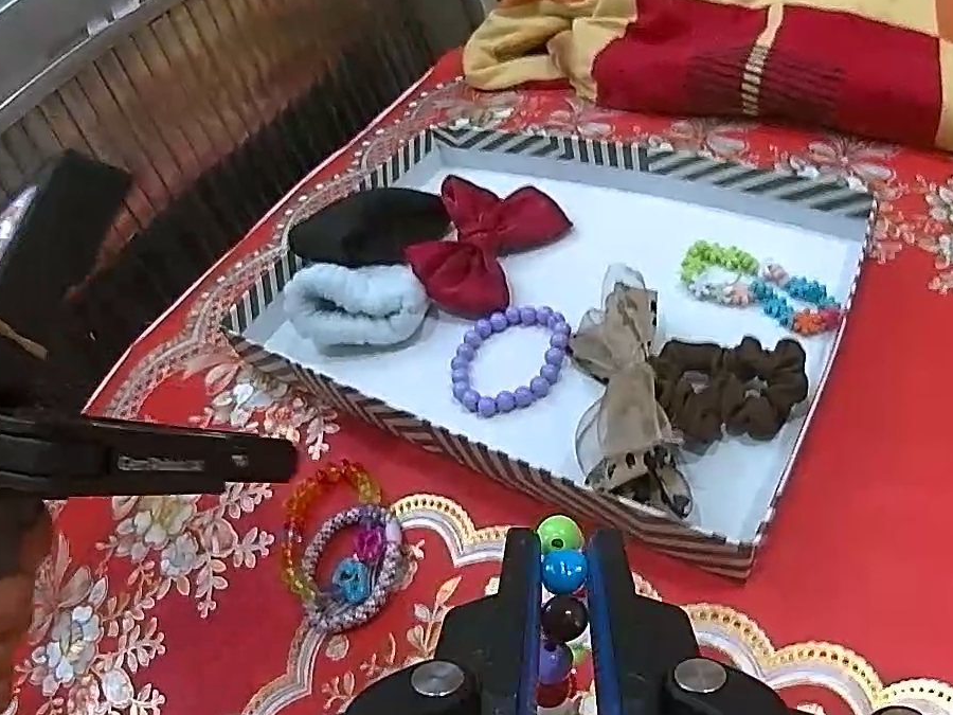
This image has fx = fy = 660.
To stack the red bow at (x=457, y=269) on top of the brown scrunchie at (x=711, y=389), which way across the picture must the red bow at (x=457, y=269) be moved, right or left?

right

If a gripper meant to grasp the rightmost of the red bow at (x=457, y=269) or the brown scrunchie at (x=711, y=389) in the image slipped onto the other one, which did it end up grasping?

the red bow

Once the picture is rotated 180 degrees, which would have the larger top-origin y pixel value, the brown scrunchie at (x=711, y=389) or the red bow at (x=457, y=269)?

the red bow

